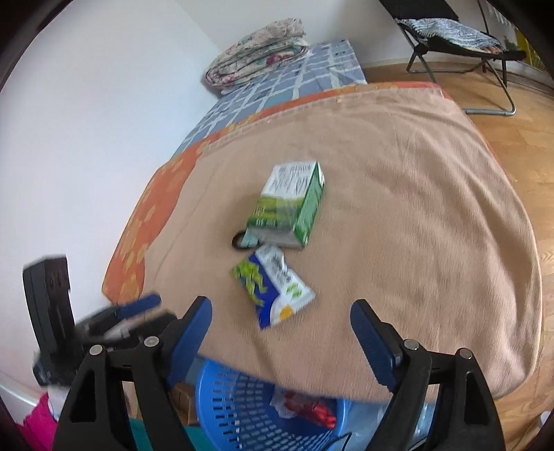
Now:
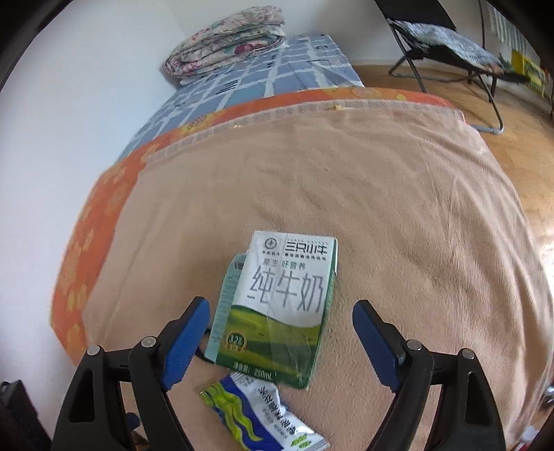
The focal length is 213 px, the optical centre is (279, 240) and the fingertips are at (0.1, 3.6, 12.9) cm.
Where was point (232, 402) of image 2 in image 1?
[253, 269]
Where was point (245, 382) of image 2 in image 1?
[264, 253]
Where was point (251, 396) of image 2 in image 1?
[266, 261]
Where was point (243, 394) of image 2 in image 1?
[261, 262]
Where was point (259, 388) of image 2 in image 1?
[272, 255]
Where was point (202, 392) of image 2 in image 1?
[234, 269]
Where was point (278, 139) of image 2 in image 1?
[298, 126]
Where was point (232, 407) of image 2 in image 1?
[251, 272]
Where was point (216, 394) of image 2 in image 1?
[243, 267]
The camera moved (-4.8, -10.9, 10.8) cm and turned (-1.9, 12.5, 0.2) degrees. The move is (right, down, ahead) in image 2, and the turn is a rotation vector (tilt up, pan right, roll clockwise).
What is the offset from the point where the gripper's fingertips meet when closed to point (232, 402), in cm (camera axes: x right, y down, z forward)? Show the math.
Same point in image 1: (253, 269)
Lens distortion: too large to triangulate
Estimated depth ≈ 13.7 cm
Right of the camera ≈ -3.9 cm
Down from the camera ≈ 13.5 cm
Offset = (right, down, depth) - fingertips = (-3.9, 13.5, 13.7) - (0.1, 3.6, 12.9) = (-4.0, 9.9, 0.8) cm
Between the fingers? no
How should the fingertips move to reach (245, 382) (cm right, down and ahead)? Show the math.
Same point in image 1: (264, 253)
Lens distortion: too large to triangulate
Estimated depth ≈ 14.6 cm
Right of the camera ≈ -2.8 cm
Down from the camera ≈ 11.6 cm
Offset = (right, down, depth) - fingertips = (-2.8, 11.6, 14.6) - (0.1, 3.6, 12.9) = (-2.9, 8.0, 1.7) cm
Between the fingers? no
